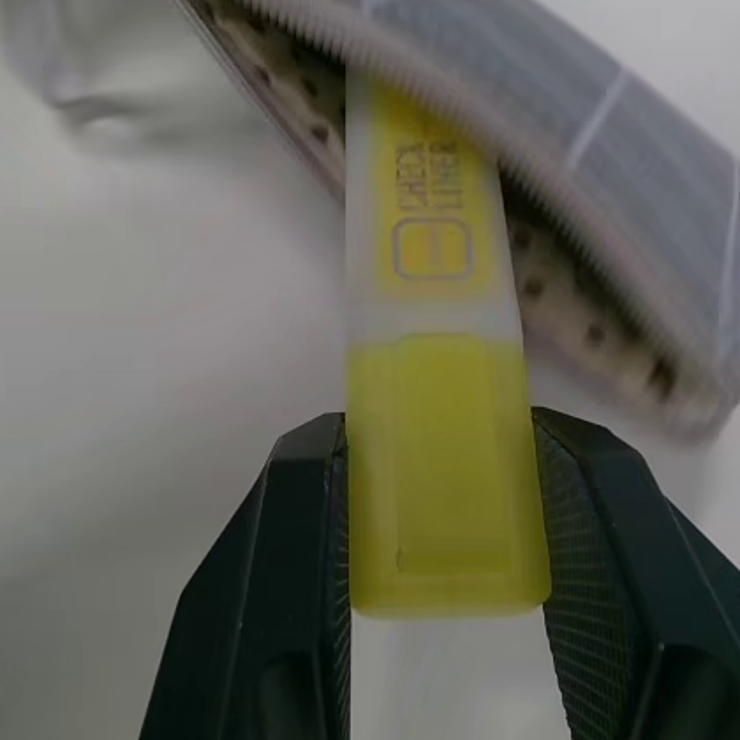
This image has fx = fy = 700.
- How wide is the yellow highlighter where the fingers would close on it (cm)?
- Looks like 2.4 cm.
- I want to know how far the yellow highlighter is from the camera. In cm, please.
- About 8.6 cm.
